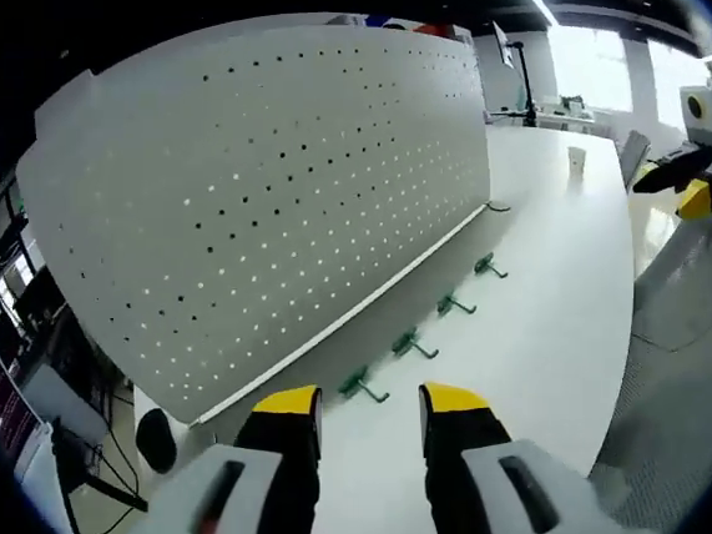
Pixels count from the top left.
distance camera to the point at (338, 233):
0.31 m
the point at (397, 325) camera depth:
0.33 m
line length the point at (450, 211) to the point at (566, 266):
0.23 m
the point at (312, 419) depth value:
0.08 m
